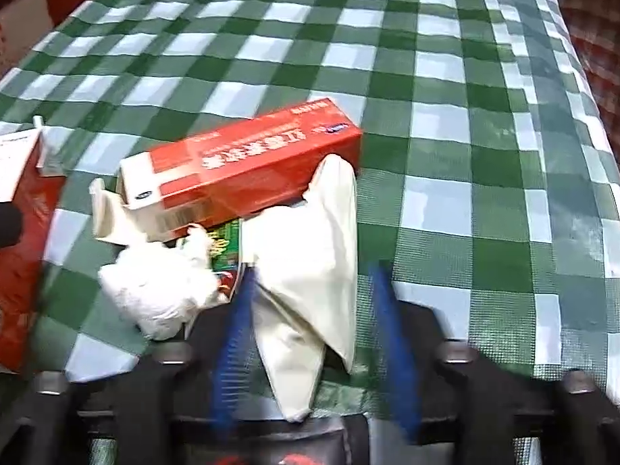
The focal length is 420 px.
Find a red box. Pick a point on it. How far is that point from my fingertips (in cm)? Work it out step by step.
Where the fingertips would meet: at (317, 289), depth ~ 12.9 cm
Red box: at (229, 172), depth ~ 16.3 cm
Forward = object depth - fingertip depth = 16.3 - 12.9 = 3.4 cm
Right of the fingertips ~ -3.4 cm
Down from the fingertips ~ -3.7 cm
Straight-line distance = sqrt(forward**2 + right**2 + down**2) = sqrt(3.4**2 + (-3.4)**2 + (-3.7)**2) = 6.1 cm
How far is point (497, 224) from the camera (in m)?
0.175
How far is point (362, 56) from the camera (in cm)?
26.8
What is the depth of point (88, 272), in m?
0.166
